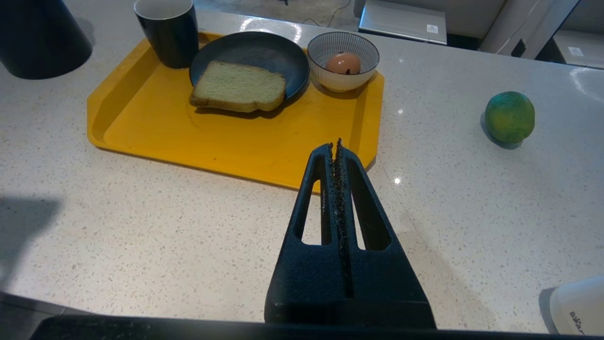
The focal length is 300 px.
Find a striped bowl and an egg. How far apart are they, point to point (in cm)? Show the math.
Striped bowl: pixel (332, 43), depth ≈ 51.0 cm
Egg: pixel (345, 63), depth ≈ 49.2 cm
Gap in the image plane ≈ 4.5 cm
Depth gap = 51.0 - 49.2 = 1.8 cm
Distance = sqrt(gap in the image plane^2 + depth gap^2) = sqrt(4.5^2 + 1.8^2) = 4.8 cm
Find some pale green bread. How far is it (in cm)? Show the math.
Location: (238, 88)
Opposite edges: (198, 82), (284, 93)
Size in the image = sqrt((284 - 198)^2 + (93 - 82)^2) = 87 px
Real size ≈ 13.6 cm
Distance = focal length * real size / size in the image = 300 * 13.6 / 87 = 46.9 cm
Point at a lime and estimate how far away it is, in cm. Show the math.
Location: (510, 110)
Opposite edges: (509, 91), (509, 142)
Size in the image = 142 - 91 = 51 px
Real size ≈ 7.5 cm
Distance = focal length * real size / size in the image = 300 * 7.5 / 51 = 44.1 cm
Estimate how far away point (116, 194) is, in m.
0.388
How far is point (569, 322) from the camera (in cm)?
28.9
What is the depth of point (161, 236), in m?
0.359
